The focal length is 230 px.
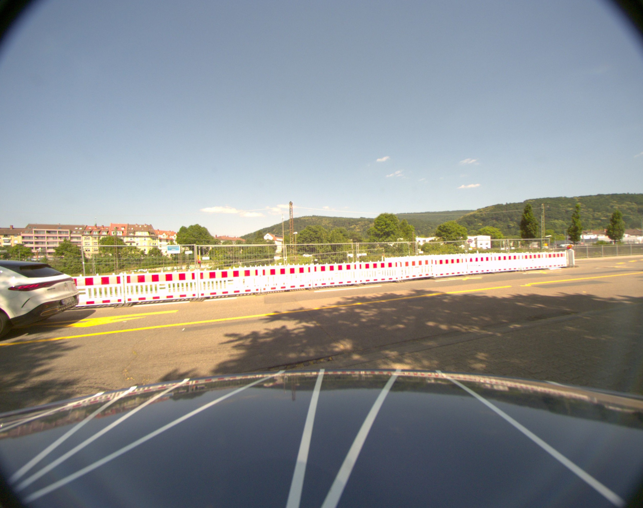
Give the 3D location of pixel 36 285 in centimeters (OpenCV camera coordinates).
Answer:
(-636, 64, 502)

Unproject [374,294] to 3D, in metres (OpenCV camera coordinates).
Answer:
(1.98, 1.45, 8.62)

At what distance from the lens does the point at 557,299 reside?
23.5 feet

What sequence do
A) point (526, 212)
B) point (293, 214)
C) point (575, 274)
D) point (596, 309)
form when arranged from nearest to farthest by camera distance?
point (596, 309) < point (575, 274) < point (526, 212) < point (293, 214)

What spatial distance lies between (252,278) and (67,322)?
5.09 meters

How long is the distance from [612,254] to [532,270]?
21.1 metres

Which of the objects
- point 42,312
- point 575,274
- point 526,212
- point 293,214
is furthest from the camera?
point 293,214

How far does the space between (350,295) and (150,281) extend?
23.0 ft

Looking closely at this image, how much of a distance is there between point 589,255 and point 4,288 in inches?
1573

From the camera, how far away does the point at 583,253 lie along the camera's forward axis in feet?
78.0

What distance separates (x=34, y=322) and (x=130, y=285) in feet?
8.49

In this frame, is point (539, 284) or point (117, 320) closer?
point (117, 320)

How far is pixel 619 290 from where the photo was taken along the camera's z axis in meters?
8.15

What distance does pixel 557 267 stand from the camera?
1459 centimetres

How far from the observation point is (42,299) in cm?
498

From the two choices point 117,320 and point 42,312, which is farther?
point 117,320

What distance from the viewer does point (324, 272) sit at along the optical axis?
9629mm

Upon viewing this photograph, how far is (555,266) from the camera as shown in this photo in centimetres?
1424

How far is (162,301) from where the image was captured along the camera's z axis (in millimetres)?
7605

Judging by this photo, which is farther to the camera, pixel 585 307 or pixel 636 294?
pixel 636 294

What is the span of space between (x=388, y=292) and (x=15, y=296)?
10074 millimetres

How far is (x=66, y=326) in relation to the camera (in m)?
6.03

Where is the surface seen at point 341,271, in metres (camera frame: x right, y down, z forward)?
(0.84, 0.67, 9.99)
